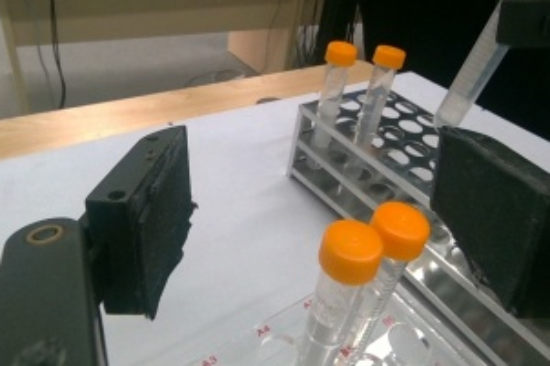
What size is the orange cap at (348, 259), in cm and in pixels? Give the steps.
Actual span ≈ 2.2 cm
Edge pixels: (343, 283), (358, 221)
Span in the image = √((358 - 343)² + (283 - 221)²) = 64 px
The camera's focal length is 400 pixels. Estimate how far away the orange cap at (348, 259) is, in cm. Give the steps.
Distance from the camera = focal length · actual span / span in the image = 400 · 2.2 / 64 = 13.8 cm
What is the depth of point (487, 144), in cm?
9.0
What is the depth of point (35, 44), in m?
1.350
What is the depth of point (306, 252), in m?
0.287
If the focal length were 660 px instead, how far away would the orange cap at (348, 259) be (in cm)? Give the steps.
Distance from the camera = focal length · actual span / span in the image = 660 · 2.2 / 64 = 22.7 cm
